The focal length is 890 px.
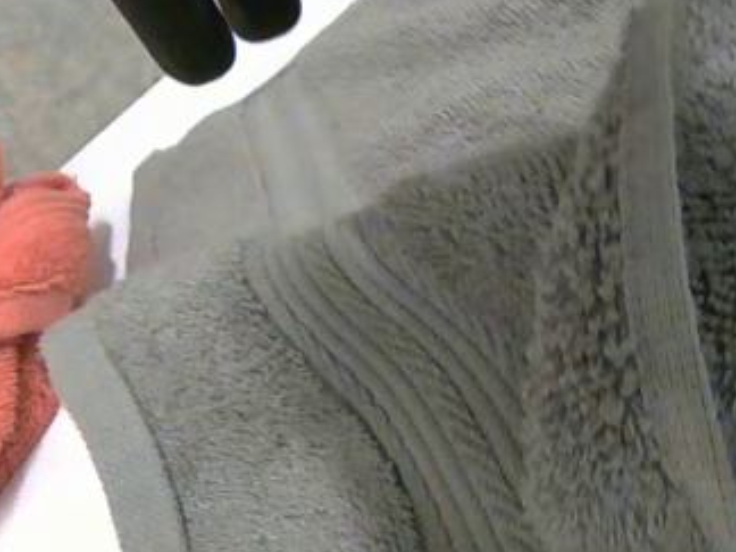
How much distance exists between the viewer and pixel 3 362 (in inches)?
11.91

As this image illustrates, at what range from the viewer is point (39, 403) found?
1.020 feet

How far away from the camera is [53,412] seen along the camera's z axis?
314 mm

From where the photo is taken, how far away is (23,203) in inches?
14.02

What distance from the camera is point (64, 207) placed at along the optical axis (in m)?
0.363

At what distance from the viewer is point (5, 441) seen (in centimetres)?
29.3

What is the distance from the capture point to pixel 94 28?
0.599 m
